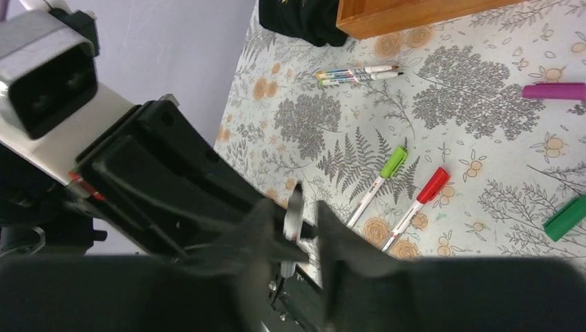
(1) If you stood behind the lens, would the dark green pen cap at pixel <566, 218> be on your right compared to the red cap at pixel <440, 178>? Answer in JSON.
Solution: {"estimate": "yes"}
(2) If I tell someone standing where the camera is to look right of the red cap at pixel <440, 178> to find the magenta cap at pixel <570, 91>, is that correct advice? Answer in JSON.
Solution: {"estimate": "yes"}
